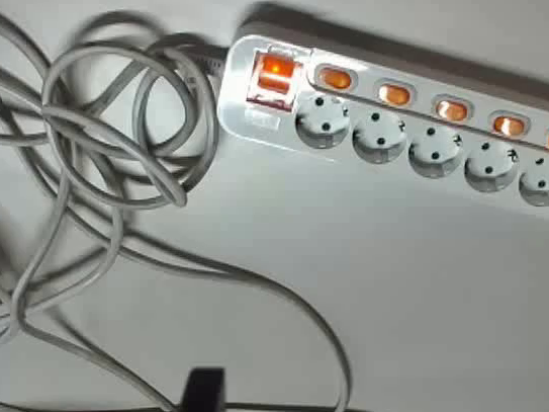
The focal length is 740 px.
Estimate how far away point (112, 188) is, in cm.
59.5
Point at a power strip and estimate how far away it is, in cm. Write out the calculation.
Location: (332, 100)
Opposite edges: (421, 185), (452, 76)
Size in the image = √((452 − 421)² + (185 − 76)²) = 113 px
True size ≈ 7.9 cm
Distance = focal length × true size / size in the image = 740 × 7.9 / 113 = 51.7 cm
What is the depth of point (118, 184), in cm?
59.8
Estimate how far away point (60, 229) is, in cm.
62.5
